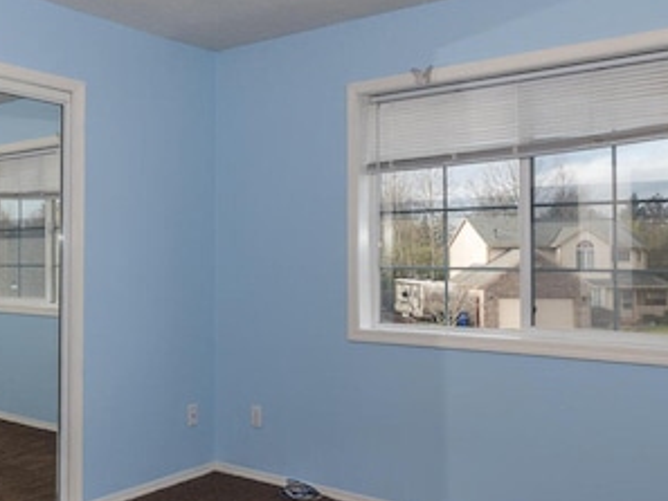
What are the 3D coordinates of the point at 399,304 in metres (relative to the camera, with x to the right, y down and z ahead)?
(0.32, 0.30, 3.97)

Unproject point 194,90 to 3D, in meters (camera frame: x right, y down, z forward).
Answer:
(-0.82, -0.91, 4.29)

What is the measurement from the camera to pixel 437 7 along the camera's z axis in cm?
376

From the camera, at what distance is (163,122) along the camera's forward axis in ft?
13.2

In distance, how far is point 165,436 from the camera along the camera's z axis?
389cm

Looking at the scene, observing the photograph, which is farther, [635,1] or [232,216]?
[232,216]

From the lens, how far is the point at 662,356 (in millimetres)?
3161

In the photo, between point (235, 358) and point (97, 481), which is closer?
point (97, 481)

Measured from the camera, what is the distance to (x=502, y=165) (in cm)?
374

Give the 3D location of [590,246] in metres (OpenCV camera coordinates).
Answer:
(1.09, 0.01, 3.54)

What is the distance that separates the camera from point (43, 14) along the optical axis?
11.0ft

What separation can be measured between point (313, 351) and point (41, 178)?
1791mm

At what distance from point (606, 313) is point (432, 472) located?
1052mm

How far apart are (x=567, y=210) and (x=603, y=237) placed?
0.20 meters

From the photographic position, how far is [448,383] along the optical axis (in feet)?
11.8

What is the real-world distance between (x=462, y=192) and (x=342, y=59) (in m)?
0.92

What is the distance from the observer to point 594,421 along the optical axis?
328 cm

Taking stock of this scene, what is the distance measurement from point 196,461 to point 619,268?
2.39m

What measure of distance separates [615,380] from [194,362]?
215cm

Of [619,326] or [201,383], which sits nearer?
[619,326]

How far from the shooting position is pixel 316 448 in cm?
392
